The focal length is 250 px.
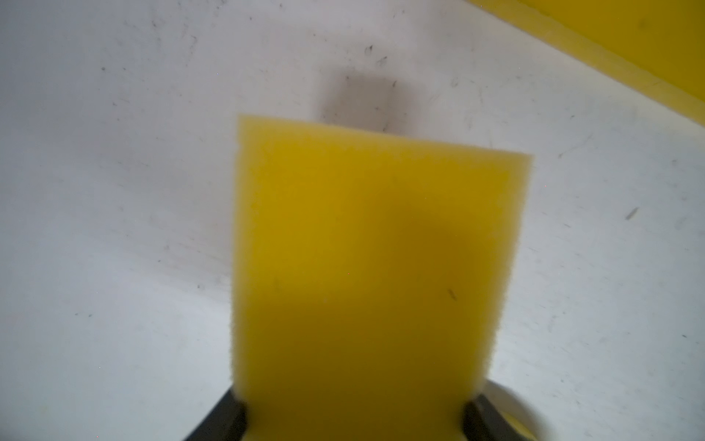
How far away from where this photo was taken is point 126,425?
12.7 centimetres

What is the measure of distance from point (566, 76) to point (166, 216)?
20.1 centimetres

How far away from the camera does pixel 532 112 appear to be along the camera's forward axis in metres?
0.120

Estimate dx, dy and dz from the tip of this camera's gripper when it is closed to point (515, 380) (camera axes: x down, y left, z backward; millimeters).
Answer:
(35, -92, -43)

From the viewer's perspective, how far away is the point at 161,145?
11.5 cm

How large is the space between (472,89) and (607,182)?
0.083m

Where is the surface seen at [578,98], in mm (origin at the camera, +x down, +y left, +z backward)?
(-53, -111, -120)

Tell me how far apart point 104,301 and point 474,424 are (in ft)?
0.532

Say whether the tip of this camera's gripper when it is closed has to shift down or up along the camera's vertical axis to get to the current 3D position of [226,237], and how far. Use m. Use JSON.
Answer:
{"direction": "up", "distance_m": 0.040}

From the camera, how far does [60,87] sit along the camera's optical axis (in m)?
0.110

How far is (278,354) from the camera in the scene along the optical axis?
2.41 inches

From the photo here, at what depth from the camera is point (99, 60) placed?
110 millimetres

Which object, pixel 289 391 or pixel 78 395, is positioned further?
pixel 78 395

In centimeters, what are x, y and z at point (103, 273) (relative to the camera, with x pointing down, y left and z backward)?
(2.6, 11.9, -11.9)

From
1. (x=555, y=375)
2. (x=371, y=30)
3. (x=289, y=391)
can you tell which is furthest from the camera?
(x=555, y=375)

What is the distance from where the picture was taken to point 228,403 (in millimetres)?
67

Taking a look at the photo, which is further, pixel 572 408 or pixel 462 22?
pixel 572 408

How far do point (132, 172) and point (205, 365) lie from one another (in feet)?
0.313

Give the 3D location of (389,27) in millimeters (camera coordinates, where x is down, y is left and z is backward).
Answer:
(-80, -18, -113)

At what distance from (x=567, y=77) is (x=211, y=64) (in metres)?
0.167

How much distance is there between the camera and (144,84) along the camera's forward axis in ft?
0.366

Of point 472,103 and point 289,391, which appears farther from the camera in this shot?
point 472,103

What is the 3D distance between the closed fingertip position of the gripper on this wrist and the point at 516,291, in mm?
96

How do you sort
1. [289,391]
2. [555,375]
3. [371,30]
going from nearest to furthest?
1. [289,391]
2. [371,30]
3. [555,375]

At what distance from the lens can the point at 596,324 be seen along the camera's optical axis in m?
0.135

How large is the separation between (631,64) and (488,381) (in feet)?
0.518

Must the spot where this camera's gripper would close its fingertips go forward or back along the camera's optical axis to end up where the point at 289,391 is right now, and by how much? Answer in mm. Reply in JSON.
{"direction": "back", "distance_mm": 31}
